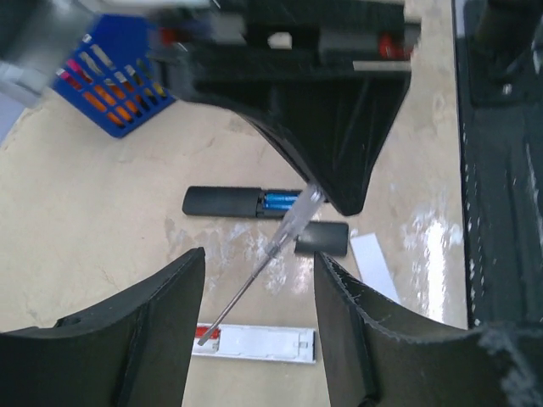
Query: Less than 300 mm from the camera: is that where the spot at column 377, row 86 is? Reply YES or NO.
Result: YES
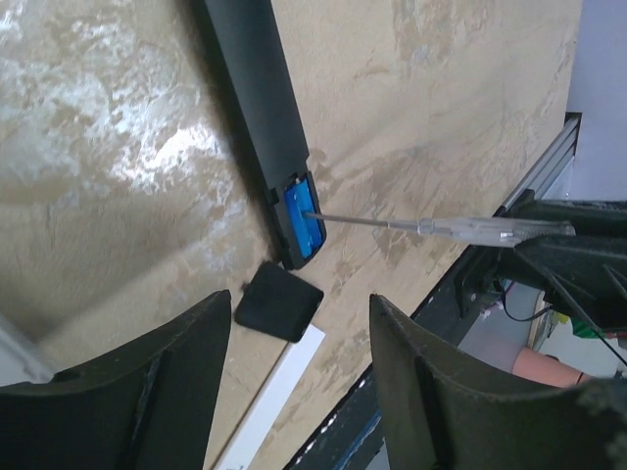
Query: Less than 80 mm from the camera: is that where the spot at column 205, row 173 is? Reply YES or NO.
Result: NO
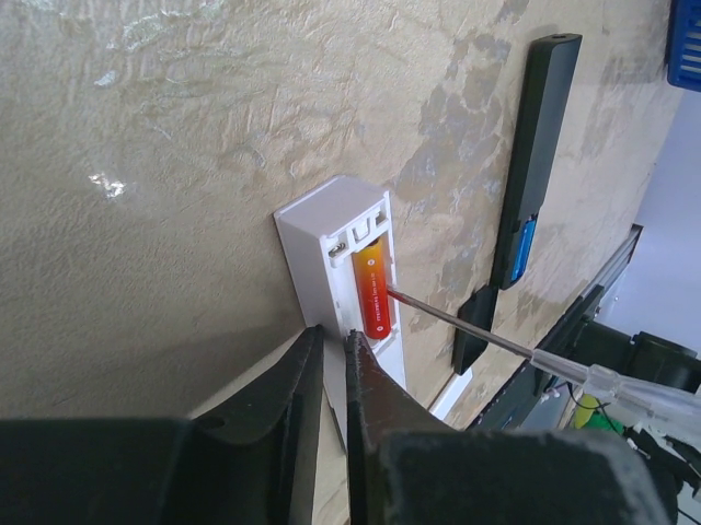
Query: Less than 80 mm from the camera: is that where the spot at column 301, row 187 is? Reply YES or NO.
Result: NO
